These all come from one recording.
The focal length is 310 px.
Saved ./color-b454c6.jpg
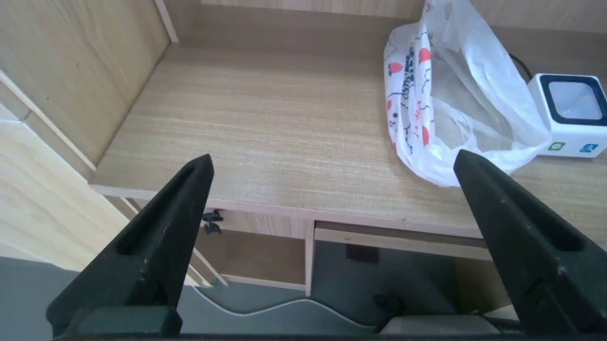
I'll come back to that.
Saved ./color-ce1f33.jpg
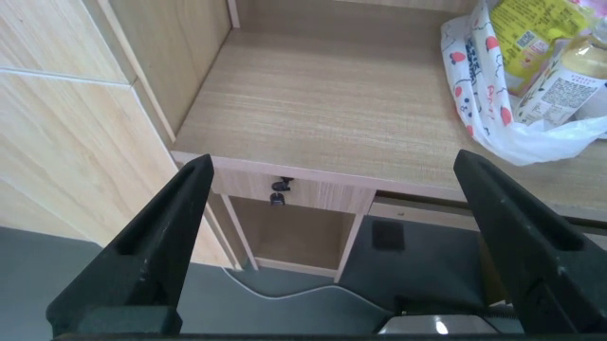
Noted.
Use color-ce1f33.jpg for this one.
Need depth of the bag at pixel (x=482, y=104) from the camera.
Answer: Around 45.0cm
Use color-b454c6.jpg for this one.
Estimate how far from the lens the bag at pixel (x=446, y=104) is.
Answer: Around 49.2cm
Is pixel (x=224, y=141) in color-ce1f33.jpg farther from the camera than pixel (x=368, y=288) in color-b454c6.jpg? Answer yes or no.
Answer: No
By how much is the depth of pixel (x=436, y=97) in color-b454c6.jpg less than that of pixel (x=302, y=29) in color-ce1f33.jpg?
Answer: 12.2cm
